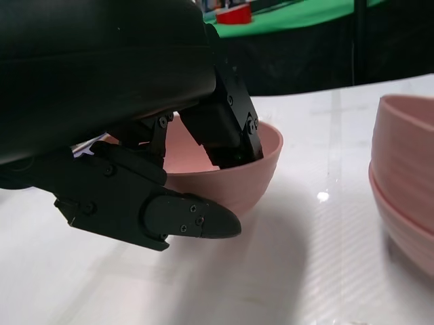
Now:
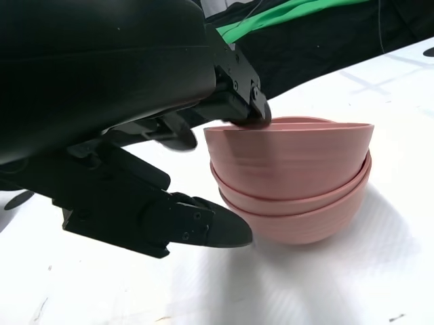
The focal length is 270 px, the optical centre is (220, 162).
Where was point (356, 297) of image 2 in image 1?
out of view
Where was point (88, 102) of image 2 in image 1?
on the gripper
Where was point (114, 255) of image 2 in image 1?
hidden
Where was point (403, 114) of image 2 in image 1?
out of view
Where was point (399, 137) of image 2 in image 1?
out of view
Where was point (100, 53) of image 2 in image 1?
on the gripper
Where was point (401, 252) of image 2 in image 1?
out of view
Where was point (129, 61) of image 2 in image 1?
on the gripper
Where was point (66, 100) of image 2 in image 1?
on the gripper
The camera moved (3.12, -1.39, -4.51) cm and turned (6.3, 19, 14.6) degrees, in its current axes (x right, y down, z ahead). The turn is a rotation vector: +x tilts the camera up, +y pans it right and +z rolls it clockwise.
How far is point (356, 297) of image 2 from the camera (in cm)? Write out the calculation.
In image 1: out of view, so can't triangulate
Estimated depth ≈ 16.9 cm
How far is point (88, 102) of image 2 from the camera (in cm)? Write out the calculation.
In image 1: it moves with the camera, so can't triangulate
Estimated depth ≈ 6.2 cm
